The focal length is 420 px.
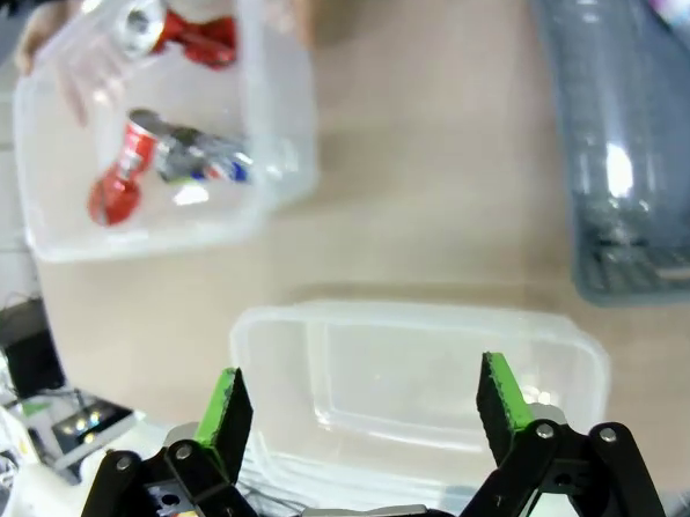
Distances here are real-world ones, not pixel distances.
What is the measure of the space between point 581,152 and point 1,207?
2735 mm

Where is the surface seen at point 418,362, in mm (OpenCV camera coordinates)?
(75, 106, 415)

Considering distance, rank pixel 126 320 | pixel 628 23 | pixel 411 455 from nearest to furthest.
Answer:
pixel 628 23
pixel 411 455
pixel 126 320

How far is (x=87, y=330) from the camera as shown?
666mm

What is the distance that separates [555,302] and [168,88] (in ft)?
1.59

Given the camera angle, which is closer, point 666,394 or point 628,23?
point 628,23

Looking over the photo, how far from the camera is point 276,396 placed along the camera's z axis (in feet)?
1.65

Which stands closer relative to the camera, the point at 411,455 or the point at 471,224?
the point at 471,224

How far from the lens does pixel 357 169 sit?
1.308ft

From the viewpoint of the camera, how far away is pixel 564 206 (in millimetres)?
329

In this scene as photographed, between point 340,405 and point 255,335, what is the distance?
13.2cm

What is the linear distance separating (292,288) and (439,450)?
0.803 ft

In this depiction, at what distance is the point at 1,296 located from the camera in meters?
1.88

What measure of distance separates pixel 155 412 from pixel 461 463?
19.54 inches

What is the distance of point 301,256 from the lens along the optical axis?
44.4 cm

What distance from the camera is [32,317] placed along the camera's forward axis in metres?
1.55

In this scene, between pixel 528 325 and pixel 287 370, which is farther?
pixel 287 370

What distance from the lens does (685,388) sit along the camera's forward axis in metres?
0.30

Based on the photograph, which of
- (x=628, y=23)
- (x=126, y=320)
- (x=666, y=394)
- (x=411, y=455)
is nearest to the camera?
(x=628, y=23)

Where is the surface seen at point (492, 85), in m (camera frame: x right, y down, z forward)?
(0.128, -0.153, 0.331)

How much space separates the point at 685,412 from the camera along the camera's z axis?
30.4 centimetres

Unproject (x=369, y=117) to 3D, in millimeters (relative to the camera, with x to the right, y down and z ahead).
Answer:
(23, -133, 382)

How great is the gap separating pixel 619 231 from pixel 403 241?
202 mm
